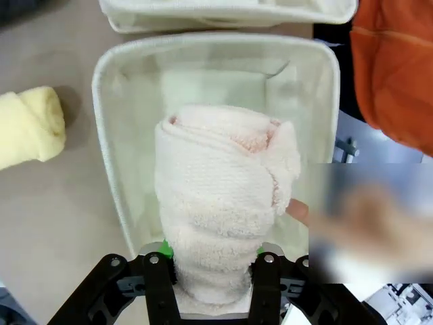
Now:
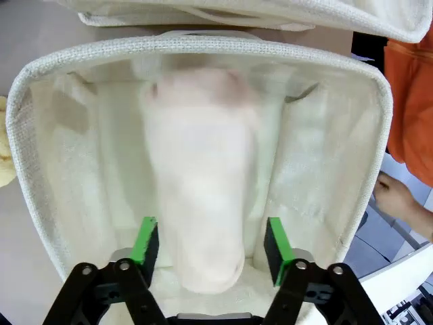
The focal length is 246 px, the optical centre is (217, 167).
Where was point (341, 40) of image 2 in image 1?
[306, 29]
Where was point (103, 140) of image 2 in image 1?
[133, 119]
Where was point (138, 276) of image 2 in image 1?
on the gripper
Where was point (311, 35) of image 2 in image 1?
[282, 28]
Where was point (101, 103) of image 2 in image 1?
[131, 90]
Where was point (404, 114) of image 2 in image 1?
[372, 85]
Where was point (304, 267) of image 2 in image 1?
on the gripper
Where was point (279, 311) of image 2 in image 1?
on the gripper
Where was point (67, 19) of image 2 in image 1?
[99, 28]
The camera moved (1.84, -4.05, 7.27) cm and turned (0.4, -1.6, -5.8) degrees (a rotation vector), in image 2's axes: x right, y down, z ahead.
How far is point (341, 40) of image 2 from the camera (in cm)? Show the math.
Match in image 1: (306, 29)
Lens distortion: too large to triangulate
Depth ~ 22.0 cm
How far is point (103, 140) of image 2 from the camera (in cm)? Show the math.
Match in image 1: (133, 119)
Lens distortion: too large to triangulate
Depth ~ 21.0 cm
